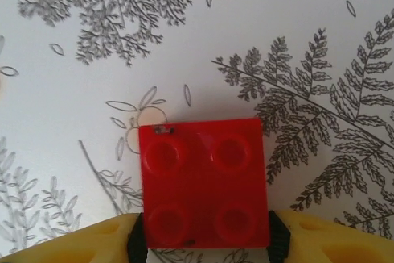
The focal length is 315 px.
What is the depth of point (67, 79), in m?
0.104
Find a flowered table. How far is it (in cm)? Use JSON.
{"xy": [41, 115], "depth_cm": 10.6}
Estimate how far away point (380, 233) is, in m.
0.089
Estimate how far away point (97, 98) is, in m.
0.103
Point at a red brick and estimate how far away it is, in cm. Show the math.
Location: (203, 182)
Opposite edges: (202, 122), (210, 248)
Size in pixels = √((210 - 202)² + (248 - 122)²) = 126 px
True size ≈ 3.2 cm
Distance from the camera = focal length · true size / size in pixels = 315 · 3.2 / 126 = 8.0 cm
